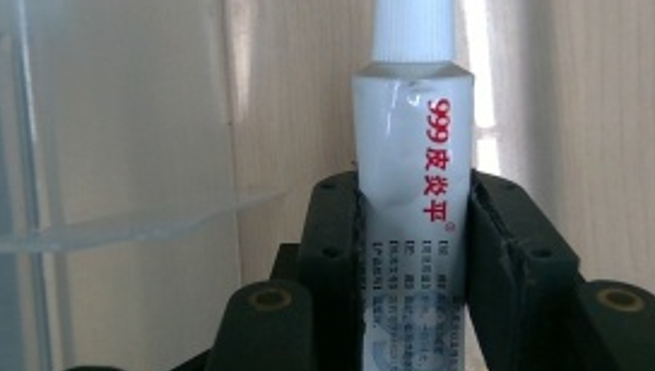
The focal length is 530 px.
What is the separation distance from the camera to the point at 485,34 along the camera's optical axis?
152 millimetres

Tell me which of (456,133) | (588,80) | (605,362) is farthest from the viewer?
(588,80)

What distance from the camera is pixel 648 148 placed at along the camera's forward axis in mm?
150

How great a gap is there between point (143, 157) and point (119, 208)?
0.056 ft

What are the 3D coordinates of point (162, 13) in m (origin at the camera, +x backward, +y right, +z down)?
(-0.159, -0.049, -0.051)

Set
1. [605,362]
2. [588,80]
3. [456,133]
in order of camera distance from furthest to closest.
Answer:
[588,80]
[456,133]
[605,362]

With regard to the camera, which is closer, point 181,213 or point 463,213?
point 463,213

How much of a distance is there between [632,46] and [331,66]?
90 millimetres

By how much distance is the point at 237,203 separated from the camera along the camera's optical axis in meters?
0.160

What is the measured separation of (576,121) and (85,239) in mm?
153

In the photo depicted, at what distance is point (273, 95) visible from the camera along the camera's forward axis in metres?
0.158

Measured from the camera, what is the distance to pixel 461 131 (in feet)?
0.290

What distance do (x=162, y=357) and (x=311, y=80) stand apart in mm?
97

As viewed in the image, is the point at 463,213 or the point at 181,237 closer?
the point at 463,213

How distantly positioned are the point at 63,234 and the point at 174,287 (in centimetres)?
3.7

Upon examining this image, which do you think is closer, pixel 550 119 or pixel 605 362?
pixel 605 362

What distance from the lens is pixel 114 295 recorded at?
0.544 feet

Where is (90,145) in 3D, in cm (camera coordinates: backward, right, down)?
(-16.2, -7.1, -1.2)

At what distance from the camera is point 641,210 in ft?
0.498

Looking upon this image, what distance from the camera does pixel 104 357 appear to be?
0.550 feet

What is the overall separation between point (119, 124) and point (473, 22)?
110 millimetres

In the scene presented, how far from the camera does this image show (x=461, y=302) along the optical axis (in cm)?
9.6

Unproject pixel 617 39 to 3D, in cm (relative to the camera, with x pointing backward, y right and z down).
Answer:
(-14.9, 8.7, -4.4)
